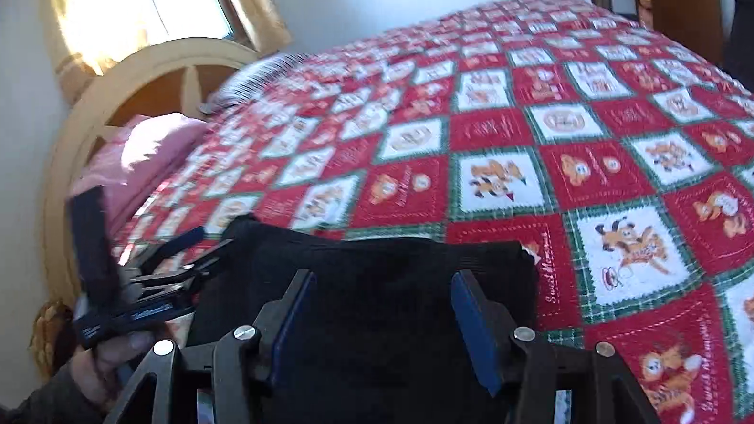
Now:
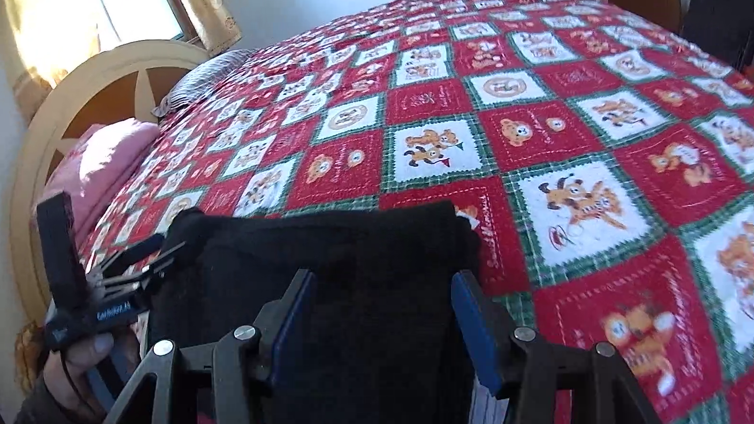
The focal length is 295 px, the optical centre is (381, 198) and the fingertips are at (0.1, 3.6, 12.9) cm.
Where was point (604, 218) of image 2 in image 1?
[651, 262]
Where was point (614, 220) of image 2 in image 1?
[660, 265]
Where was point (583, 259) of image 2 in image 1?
[630, 300]
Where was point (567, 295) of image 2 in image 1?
[613, 332]
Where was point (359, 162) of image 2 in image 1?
[425, 188]
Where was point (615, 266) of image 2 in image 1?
[656, 308]
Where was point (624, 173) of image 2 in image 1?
[671, 220]
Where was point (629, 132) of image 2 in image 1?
[677, 177]
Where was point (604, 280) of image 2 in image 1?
[646, 320]
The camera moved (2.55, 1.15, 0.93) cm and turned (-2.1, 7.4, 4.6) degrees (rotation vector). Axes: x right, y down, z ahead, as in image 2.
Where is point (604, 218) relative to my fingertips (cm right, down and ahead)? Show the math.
In image 1: (651, 262)
Lens distortion: too large to triangulate
Depth by eye ≈ 14.4 cm
Right of the camera ≈ 13.8 cm
Down from the camera ≈ 1.2 cm
Offset = (right, down, depth) - fingertips = (13.8, 1.2, 14.4) - (0.1, 3.6, 12.9) = (13.7, -2.4, 1.5) cm
Between the fingers? no
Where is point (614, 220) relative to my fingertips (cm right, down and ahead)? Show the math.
In image 1: (660, 265)
Lens distortion: too large to triangulate
Depth by eye ≈ 13.9 cm
Right of the camera ≈ 14.4 cm
Down from the camera ≈ 1.4 cm
Offset = (right, down, depth) - fingertips = (14.4, 1.4, 13.9) - (0.1, 3.6, 12.9) = (14.3, -2.2, 1.0) cm
Between the fingers? no
